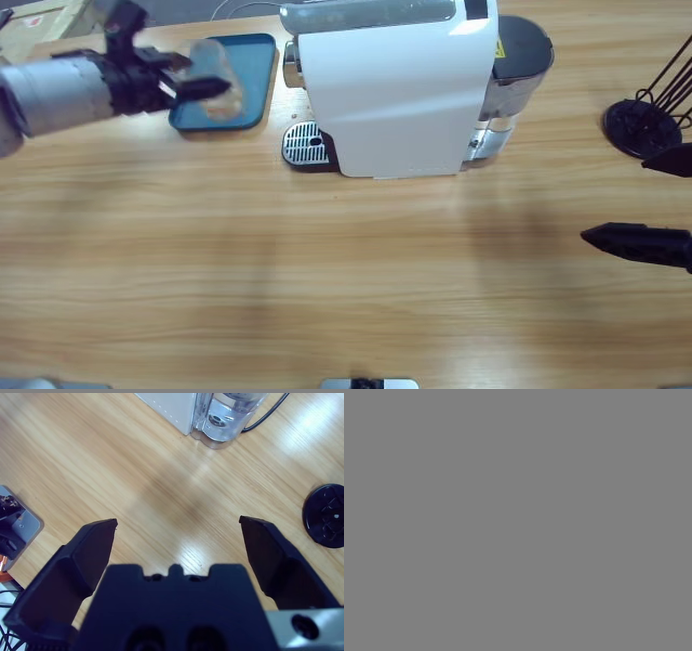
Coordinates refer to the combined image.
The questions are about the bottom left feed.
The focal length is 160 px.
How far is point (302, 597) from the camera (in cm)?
6.9
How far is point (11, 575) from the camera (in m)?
0.268
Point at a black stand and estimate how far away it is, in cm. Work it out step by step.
Position in the image: (329, 515)
Endpoints: (322, 486), (322, 545)
Apparent span = 545 − 486 = 59 px
Actual span ≈ 10.2 cm
Depth = focal length × actual span / apparent span = 160 × 10.2 / 59 = 27.7 cm
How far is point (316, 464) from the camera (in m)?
0.277
